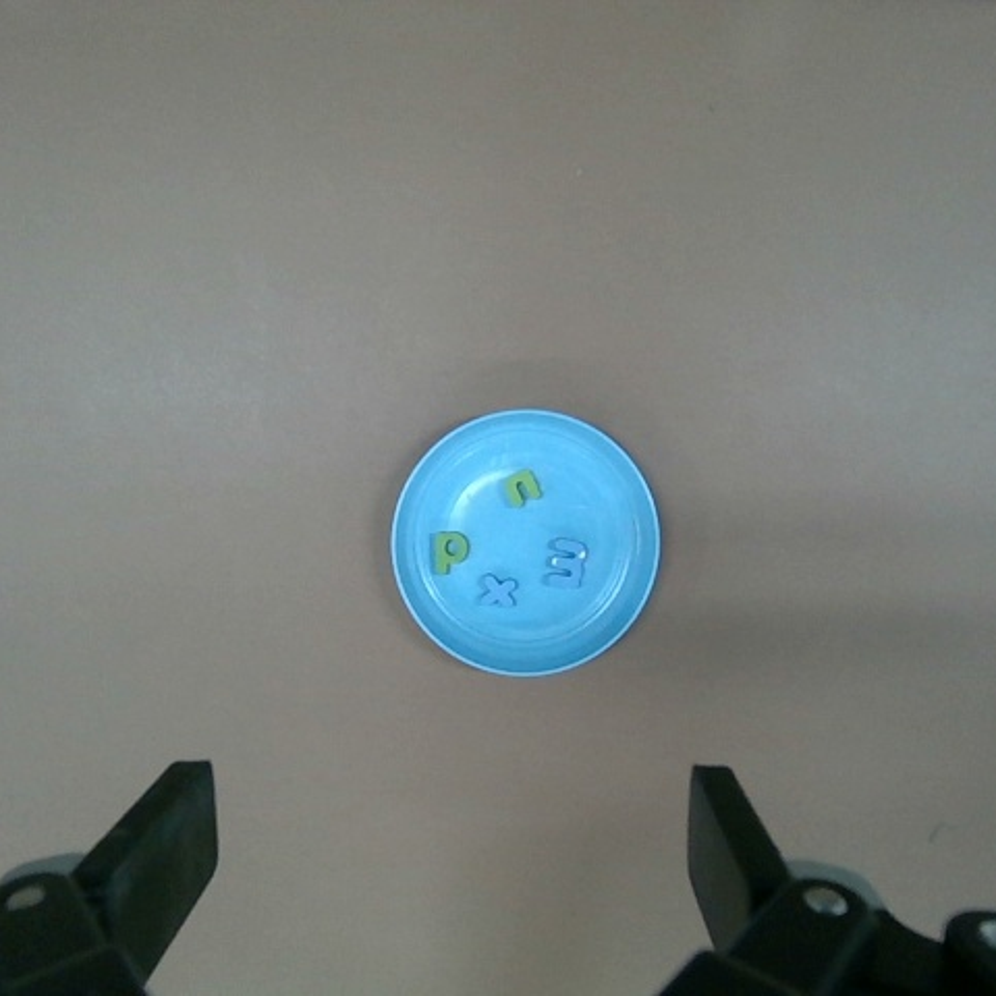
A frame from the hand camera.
Query: Does the blue plate fit in 27 centimeters of space side to side? Reply YES or NO.
Result: YES.
Query: What's the camera depth reading for the blue plate (centimetres)? Tell me briefly.
Result: Around 61.3 centimeters.
